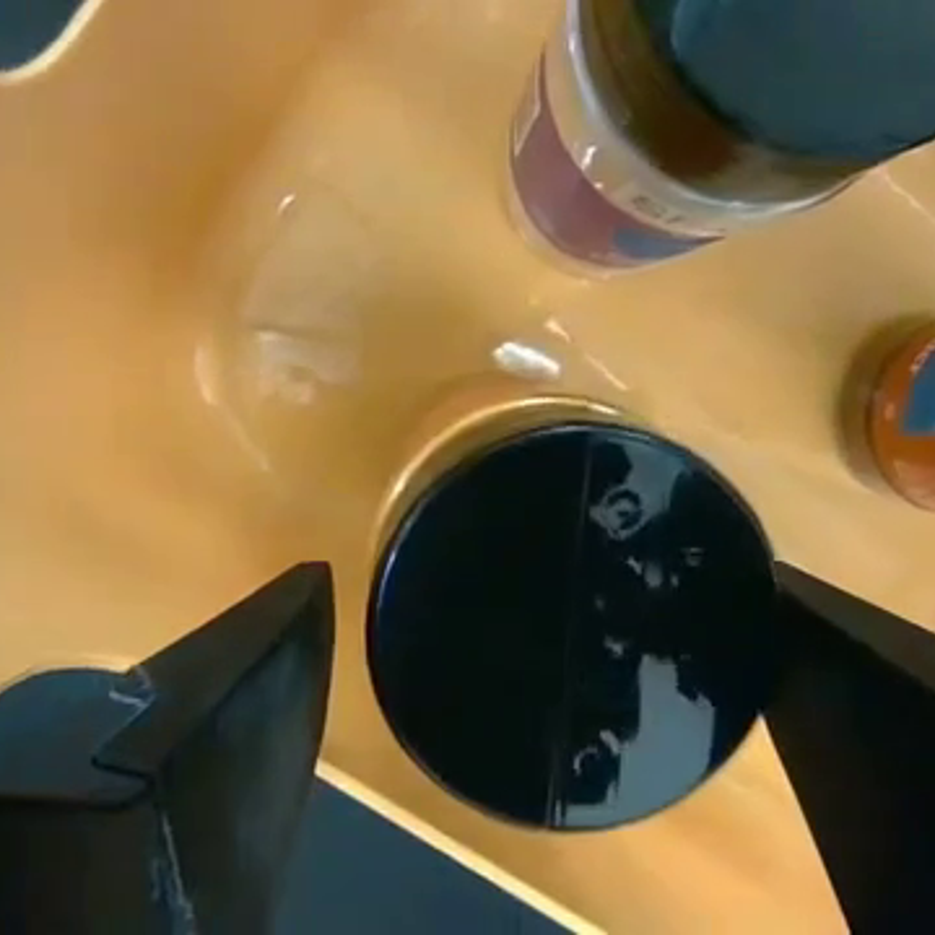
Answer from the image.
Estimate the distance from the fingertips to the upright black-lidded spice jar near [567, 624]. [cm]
1.3 centimeters
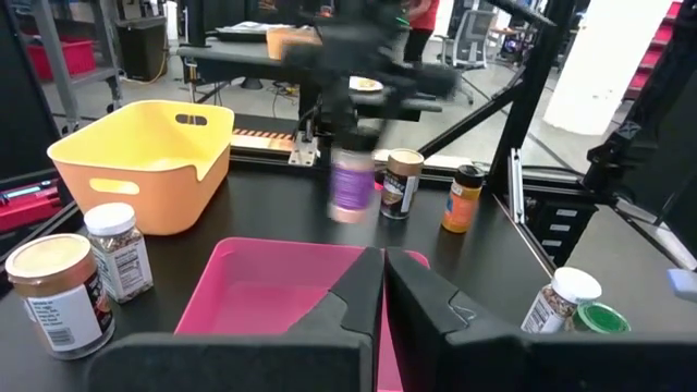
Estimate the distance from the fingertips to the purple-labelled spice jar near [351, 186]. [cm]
29.2 centimeters
